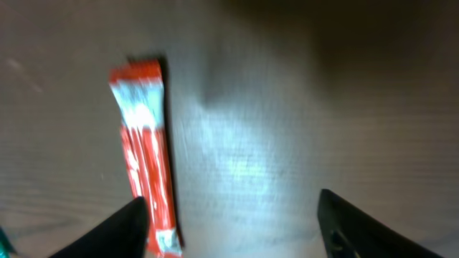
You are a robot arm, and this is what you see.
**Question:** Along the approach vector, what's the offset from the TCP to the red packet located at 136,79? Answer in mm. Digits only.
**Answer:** 57

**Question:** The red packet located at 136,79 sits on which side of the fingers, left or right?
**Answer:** left

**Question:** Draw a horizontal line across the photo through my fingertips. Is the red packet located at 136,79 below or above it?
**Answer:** above

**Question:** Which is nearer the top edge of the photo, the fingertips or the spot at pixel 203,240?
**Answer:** the fingertips

